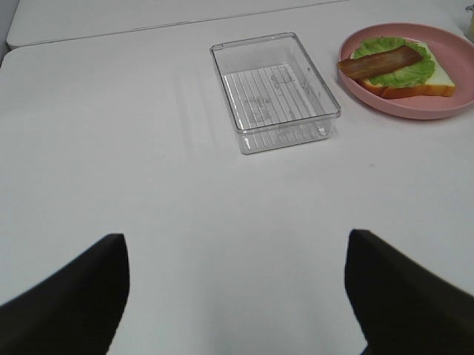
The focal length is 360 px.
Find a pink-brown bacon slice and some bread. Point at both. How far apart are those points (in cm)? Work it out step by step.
Pink-brown bacon slice: at (375, 64), depth ≈ 52.9 cm
Bread: at (438, 85), depth ≈ 51.2 cm
Gap across the image ≈ 8.7 cm
Depth gap = 52.9 − 51.2 = 1.7 cm
Straight-line distance = √(gap across the image² + depth gap²) = √(8.7² + 1.7²) = 8.9 cm
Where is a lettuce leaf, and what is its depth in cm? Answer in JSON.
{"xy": [415, 74], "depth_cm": 52.0}
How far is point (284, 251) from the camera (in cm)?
38.2
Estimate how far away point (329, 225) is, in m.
0.401
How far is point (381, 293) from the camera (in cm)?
9.6
